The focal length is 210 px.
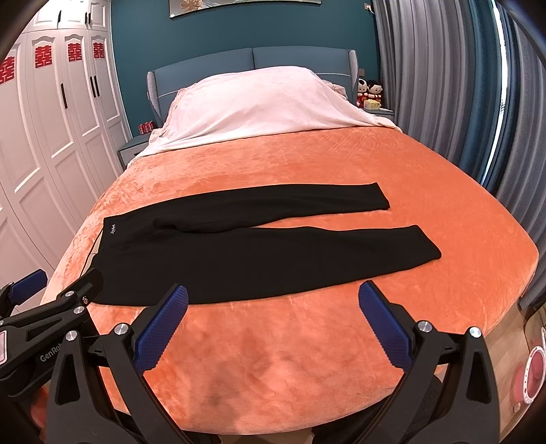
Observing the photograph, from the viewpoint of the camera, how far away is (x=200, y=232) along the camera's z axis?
1.644ft

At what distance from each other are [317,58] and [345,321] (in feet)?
6.611

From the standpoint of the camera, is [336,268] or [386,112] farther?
[386,112]

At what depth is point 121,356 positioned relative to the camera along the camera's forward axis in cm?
5.0

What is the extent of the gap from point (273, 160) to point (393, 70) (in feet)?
5.991

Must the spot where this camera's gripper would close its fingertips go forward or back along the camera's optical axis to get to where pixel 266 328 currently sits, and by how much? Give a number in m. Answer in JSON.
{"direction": "forward", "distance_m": 0.187}

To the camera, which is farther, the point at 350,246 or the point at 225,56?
the point at 225,56

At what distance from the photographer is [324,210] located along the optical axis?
1.752 ft

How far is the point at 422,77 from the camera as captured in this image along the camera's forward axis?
1.025 meters

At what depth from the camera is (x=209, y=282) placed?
39.2 centimetres

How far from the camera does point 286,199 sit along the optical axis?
0.575 m

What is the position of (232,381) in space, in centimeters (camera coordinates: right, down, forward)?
(-5.9, 23.8, 24.5)

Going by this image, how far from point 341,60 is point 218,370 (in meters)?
2.222

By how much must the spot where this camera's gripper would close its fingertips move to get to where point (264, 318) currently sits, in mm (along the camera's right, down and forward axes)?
(-13, 125, 201)

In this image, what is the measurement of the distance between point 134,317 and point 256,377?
0.885 ft

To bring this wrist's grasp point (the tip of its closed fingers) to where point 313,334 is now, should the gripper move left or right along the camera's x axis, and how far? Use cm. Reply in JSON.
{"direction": "right", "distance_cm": 6.5}

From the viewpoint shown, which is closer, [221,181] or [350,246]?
[350,246]

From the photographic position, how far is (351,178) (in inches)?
26.45

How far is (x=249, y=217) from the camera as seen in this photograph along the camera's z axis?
0.530 metres

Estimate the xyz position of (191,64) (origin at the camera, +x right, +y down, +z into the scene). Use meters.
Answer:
(-0.711, -1.401, 1.373)

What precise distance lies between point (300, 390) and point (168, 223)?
18.79 inches

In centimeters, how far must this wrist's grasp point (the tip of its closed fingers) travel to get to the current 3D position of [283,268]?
28.4

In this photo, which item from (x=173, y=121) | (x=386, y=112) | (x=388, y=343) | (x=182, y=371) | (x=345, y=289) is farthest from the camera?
(x=386, y=112)

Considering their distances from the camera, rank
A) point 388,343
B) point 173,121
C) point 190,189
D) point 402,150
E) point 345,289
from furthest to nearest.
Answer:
1. point 173,121
2. point 402,150
3. point 190,189
4. point 345,289
5. point 388,343

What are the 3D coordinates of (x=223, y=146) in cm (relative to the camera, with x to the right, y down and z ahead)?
(-25.2, -39.4, 101.9)

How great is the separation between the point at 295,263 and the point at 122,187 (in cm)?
88.0

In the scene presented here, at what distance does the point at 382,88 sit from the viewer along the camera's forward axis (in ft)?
5.483
